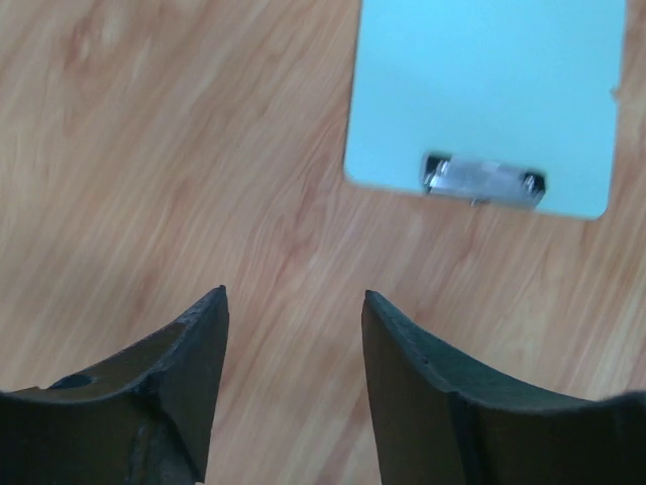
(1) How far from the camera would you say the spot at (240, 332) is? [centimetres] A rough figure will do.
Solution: Approximately 30cm.
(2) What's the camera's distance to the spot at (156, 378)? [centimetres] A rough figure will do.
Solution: About 7cm.
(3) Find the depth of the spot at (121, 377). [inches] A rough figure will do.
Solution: Approximately 3in.
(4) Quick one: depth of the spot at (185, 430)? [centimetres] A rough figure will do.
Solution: Depth: 9cm.
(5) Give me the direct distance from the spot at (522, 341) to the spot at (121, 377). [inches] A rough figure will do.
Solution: It comes to 13in.
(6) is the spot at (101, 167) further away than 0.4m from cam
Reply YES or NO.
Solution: NO
